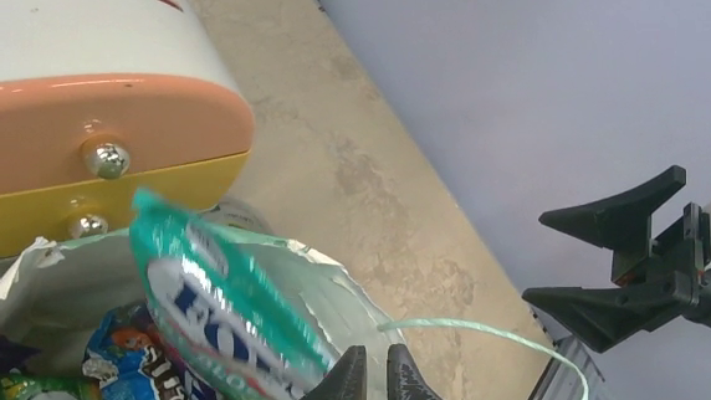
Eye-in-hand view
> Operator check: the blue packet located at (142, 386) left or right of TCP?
left
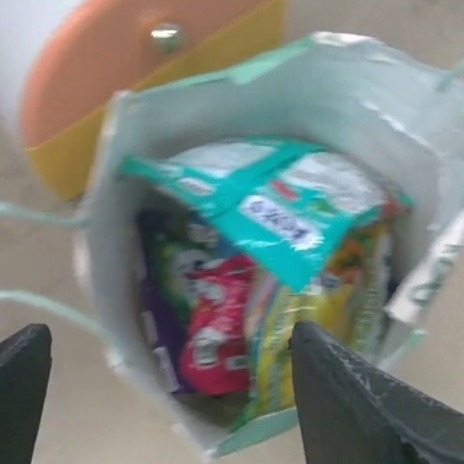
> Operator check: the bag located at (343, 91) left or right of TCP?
right
